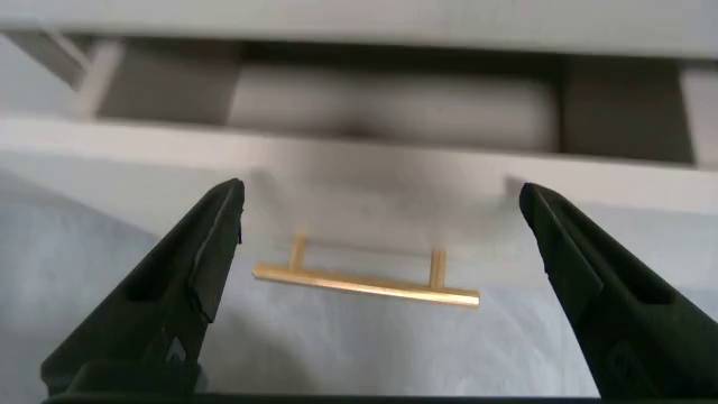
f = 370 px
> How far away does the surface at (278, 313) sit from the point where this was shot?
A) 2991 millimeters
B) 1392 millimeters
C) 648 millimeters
C
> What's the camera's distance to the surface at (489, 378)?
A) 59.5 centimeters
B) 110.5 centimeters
A
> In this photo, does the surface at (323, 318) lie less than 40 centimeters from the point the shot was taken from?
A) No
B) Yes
A
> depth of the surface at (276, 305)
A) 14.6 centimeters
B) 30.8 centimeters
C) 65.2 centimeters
C
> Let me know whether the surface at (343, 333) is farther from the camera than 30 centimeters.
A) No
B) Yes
B
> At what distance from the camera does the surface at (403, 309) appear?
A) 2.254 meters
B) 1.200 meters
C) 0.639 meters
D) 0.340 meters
C
